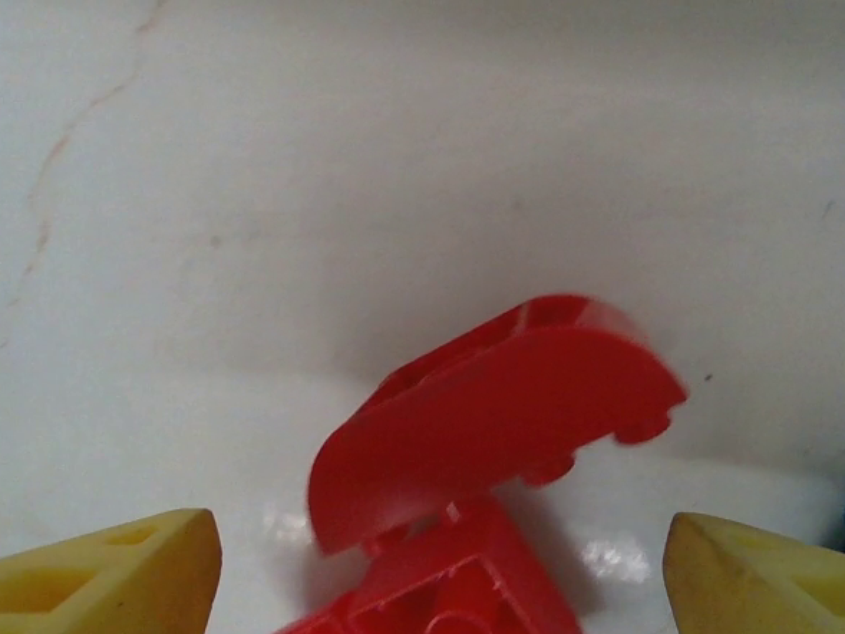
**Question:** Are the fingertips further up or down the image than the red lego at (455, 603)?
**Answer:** up

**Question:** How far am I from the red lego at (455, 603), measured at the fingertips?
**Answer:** 15 millimetres

